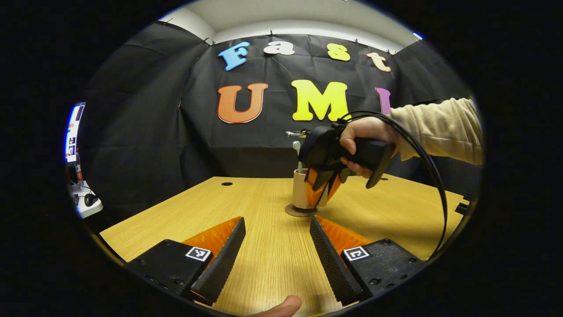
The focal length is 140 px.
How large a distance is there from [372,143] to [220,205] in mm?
397

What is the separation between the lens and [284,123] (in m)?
0.70

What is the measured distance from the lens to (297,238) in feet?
0.73

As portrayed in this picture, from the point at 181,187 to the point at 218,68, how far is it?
88.2 cm

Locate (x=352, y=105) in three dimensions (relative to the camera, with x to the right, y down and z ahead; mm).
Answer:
(436, -372, 694)

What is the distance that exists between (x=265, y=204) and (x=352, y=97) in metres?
0.82

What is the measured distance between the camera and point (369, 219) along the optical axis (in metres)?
0.26

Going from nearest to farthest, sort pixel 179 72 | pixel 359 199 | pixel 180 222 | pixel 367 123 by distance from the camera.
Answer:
pixel 367 123
pixel 180 222
pixel 359 199
pixel 179 72

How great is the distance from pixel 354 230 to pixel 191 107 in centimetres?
94.2

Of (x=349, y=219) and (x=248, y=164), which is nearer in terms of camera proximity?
(x=349, y=219)

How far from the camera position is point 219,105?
2.254ft

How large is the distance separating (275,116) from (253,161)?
0.29 meters

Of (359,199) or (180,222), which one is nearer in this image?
(180,222)

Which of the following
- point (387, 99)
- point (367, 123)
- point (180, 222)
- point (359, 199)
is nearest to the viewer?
point (367, 123)

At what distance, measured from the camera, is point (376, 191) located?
0.43 metres

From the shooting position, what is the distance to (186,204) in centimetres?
34.0

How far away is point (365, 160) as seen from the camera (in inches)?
7.18

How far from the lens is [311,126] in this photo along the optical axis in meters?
0.71

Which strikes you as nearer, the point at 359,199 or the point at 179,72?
the point at 359,199

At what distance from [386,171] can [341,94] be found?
0.61 meters

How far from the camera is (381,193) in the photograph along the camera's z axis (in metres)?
0.40

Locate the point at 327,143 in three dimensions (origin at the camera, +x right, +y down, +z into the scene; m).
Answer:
(0.079, -0.033, 0.216)

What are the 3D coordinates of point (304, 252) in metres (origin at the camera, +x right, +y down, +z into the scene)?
(0.041, 0.169, 0.183)
